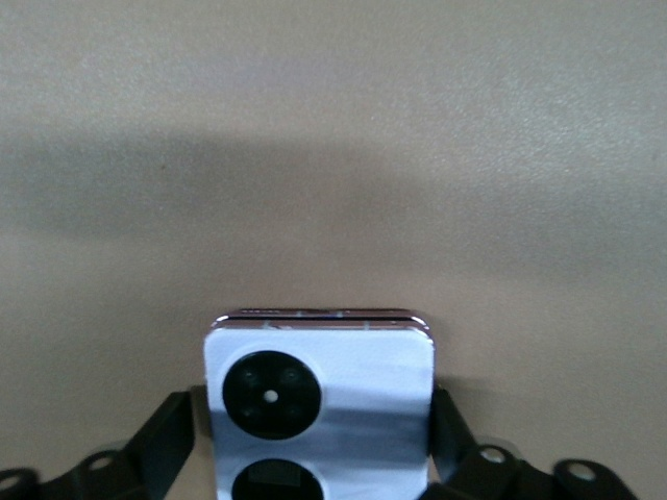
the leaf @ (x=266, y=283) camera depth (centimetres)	not in frame
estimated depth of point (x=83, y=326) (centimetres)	14.0
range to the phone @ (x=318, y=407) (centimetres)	12.6
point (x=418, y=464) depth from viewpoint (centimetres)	13.1
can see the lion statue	no
